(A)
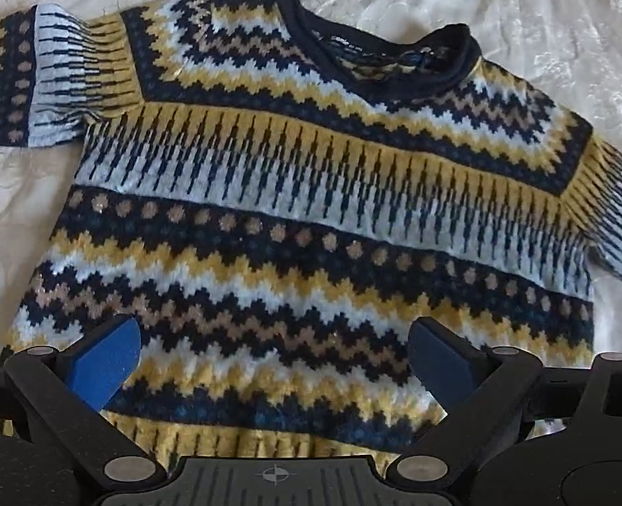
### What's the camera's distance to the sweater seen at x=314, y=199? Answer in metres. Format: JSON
{"estimate_m": 0.327}

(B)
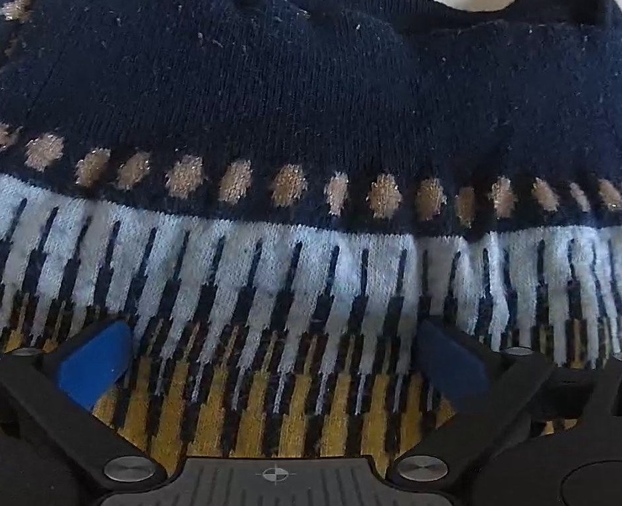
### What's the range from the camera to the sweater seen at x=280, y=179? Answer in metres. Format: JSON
{"estimate_m": 0.138}

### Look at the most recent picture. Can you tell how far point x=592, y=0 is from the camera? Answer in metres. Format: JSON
{"estimate_m": 0.166}

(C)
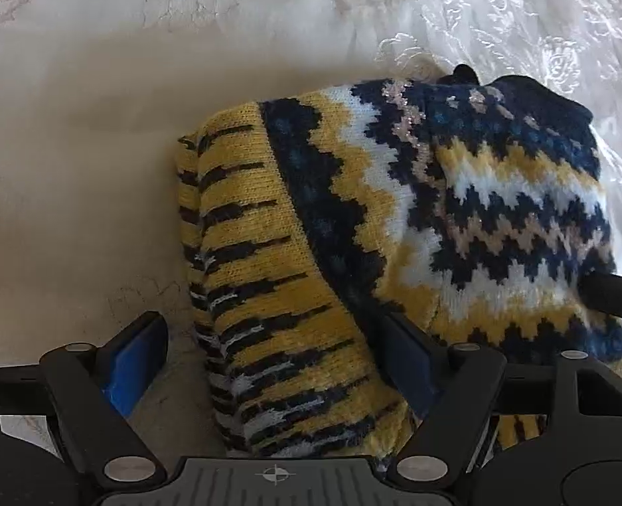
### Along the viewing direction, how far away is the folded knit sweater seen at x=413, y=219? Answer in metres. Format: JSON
{"estimate_m": 0.173}

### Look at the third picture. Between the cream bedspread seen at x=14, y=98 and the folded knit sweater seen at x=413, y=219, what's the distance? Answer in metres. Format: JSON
{"estimate_m": 0.148}

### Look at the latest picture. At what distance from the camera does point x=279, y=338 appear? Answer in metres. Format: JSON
{"estimate_m": 0.141}

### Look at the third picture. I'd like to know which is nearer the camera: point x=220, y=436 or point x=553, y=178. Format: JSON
{"estimate": "point x=220, y=436"}

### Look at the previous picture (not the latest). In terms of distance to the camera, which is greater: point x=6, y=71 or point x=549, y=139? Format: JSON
{"estimate": "point x=549, y=139"}

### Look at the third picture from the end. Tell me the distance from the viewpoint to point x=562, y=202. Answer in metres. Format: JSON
{"estimate_m": 0.362}

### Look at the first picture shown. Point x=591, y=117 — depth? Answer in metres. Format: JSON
{"estimate_m": 0.417}

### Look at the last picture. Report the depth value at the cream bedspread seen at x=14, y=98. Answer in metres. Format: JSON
{"estimate_m": 0.142}

